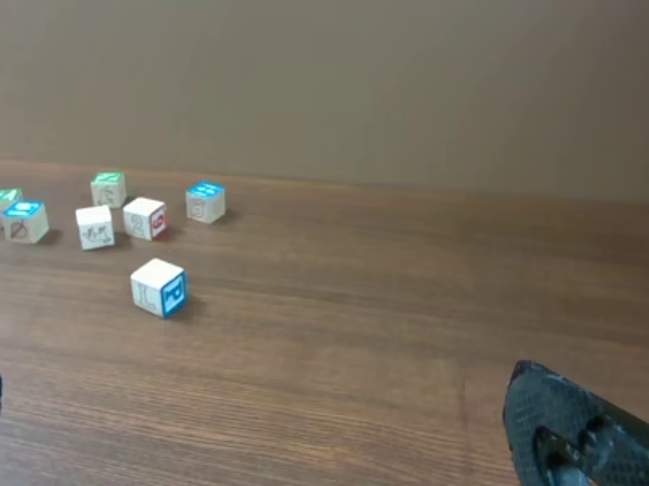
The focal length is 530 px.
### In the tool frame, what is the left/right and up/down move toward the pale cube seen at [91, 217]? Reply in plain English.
In the gripper frame, pointing the fingers straight at the pale cube seen at [91, 217] calls for a shift of 15 cm left and 15 cm down.

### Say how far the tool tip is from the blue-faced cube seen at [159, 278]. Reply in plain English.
31 cm, roughly.

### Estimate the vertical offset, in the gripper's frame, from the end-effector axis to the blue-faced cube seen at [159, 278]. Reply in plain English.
The up/down move of the end effector in its own frame that lines it up with the blue-faced cube seen at [159, 278] is 15 cm down.

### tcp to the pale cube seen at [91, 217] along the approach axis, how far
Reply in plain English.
I'd say 37 cm.

